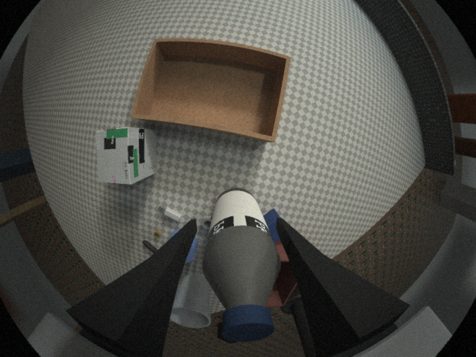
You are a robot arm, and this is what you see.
Question: How far do the fingertips need to slide left or right to match up with the nut at [156, 235] (inches)? Answer in a sentence.
Answer: With respect to the gripper tips, the lateral displacement of the nut at [156, 235] is 5.6in left.

Question: Starting from the current fingertip position, how should the arm move in the gripper frame to reach the cup (inches)? Answer in a sentence.
Answer: Relative to the jaws and in their own frame, the cup is 2.7in left, 6.5in down and 1.0in forward.

Question: Lateral shift needed to align the end effector with the nut at [204, 223] (inches)? Answer in a sentence.
Answer: The arm's lateral step to align the jaws with the nut at [204, 223] is 2.0in left.

Question: Where does the spot at pixel [99, 152] sit laterally compared with the fingertips (inches)? Answer in a sentence.
Answer: With respect to the gripper tips, the lateral displacement of the spot at pixel [99, 152] is 6.6in left.

Question: to reach the tray at [213, 86] do the jaws go right? Yes or no?
Answer: No

